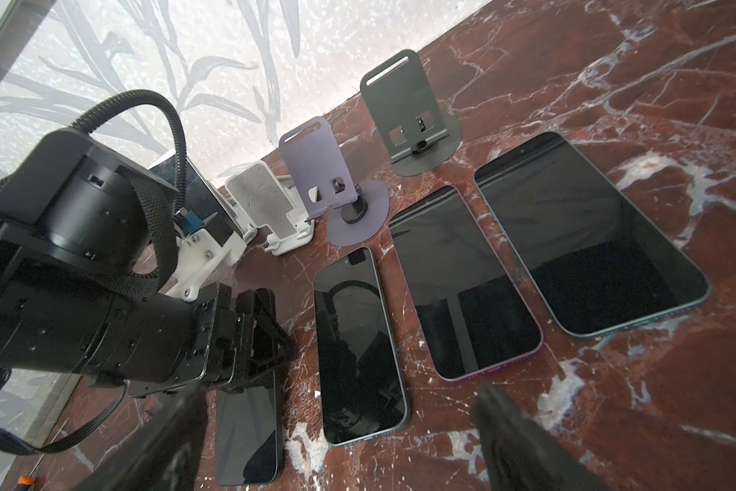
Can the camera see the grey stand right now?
yes
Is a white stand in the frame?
yes
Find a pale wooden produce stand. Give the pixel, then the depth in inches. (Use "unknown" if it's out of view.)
unknown
